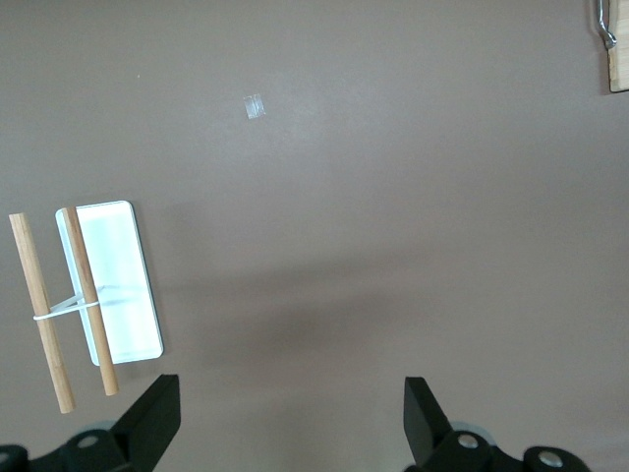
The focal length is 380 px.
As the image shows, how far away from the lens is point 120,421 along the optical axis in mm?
116

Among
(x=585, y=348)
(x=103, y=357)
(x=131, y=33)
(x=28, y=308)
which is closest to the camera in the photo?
(x=103, y=357)

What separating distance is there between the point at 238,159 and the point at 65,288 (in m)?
0.32

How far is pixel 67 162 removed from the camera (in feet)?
1.74

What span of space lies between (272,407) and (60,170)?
0.47 metres

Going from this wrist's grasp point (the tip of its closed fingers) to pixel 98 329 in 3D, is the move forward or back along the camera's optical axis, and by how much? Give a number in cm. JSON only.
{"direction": "forward", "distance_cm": 30.3}

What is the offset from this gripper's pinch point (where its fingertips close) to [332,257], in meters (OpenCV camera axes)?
(0.032, -0.037, 0.398)

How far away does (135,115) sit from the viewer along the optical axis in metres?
0.52

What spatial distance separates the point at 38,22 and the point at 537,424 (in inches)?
37.09

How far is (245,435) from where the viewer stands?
603mm

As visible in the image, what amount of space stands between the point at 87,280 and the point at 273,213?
249mm

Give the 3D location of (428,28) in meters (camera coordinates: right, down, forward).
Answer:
(0.152, -0.290, 0.516)

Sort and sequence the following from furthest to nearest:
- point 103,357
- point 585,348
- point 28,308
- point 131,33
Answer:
point 585,348 → point 28,308 → point 131,33 → point 103,357

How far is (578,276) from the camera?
0.58 metres

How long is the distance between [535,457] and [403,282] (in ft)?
1.58

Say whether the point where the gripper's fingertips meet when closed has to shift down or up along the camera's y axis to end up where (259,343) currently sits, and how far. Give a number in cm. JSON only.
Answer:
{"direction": "down", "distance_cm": 9.5}

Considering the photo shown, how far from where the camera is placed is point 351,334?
0.58 metres

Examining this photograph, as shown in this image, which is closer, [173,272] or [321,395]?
[173,272]

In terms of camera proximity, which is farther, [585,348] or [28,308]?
[585,348]

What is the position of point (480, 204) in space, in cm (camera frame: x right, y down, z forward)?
(23.8, -5.3, 55.7)

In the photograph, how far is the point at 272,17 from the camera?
509mm

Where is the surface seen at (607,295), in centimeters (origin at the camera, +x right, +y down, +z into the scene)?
(45.0, 8.6, 58.5)

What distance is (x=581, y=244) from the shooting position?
0.57 meters

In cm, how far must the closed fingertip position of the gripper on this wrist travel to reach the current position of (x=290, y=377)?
45.2

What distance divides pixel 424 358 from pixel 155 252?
1.432 ft

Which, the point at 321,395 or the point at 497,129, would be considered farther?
the point at 321,395

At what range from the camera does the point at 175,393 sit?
0.15m
